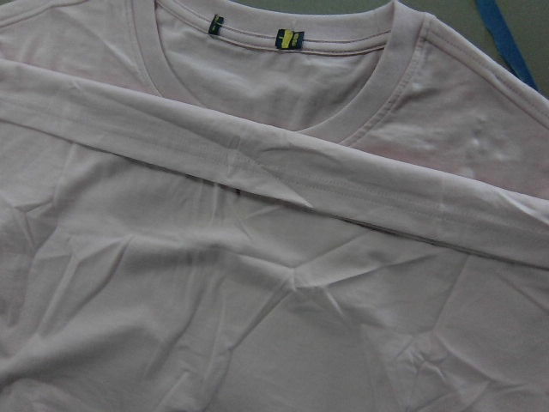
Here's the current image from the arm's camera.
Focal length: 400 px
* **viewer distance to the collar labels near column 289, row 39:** 9.8 inches
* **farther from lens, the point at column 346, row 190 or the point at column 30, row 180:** the point at column 30, row 180
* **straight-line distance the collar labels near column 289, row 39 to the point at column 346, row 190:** 4.0 inches
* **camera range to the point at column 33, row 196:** 11.5 inches
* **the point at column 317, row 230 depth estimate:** 9.8 inches
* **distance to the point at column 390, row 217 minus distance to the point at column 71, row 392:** -2.1 inches
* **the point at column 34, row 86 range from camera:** 11.4 inches
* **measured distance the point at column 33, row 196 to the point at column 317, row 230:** 8.3 inches
